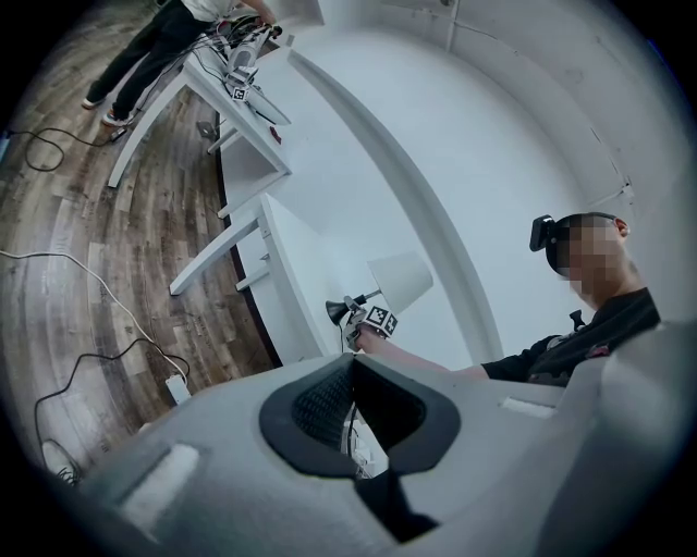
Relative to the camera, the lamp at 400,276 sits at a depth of 48.9 cm.
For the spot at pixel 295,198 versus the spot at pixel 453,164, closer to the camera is the spot at pixel 453,164.
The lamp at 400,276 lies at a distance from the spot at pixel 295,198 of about 95.7 cm.
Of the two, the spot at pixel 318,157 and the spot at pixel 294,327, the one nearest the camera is the spot at pixel 294,327.
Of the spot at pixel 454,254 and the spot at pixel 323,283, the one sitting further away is the spot at pixel 454,254.
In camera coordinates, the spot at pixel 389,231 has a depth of 97.5 cm.
